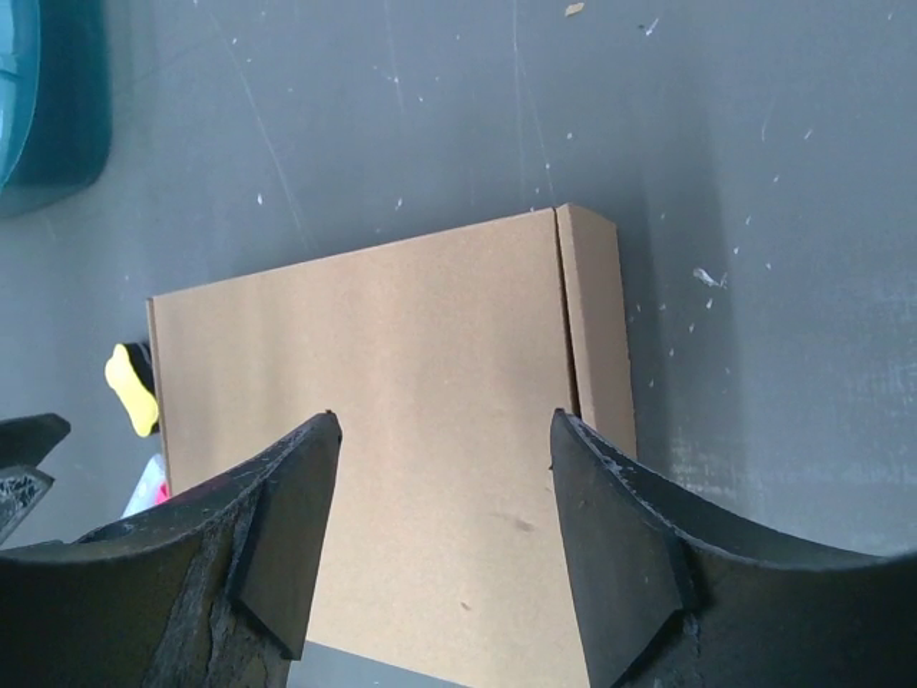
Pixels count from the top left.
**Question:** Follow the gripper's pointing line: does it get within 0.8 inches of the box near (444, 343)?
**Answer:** no

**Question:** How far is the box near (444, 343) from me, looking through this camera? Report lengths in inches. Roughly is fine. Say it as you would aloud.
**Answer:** nine inches

